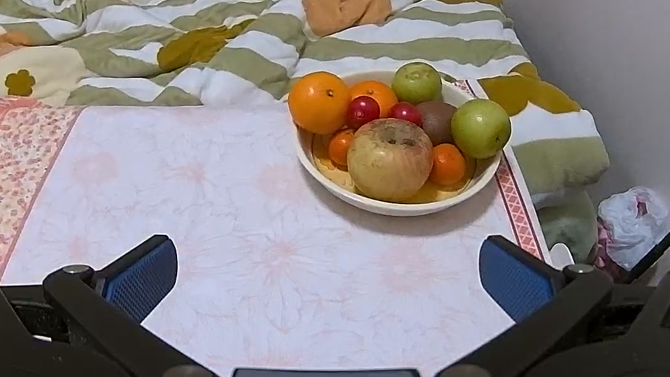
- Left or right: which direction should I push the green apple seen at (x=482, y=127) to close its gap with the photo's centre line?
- left
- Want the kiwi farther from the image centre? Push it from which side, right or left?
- left
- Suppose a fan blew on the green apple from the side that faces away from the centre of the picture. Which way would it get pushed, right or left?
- left
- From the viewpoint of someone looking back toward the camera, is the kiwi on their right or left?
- left
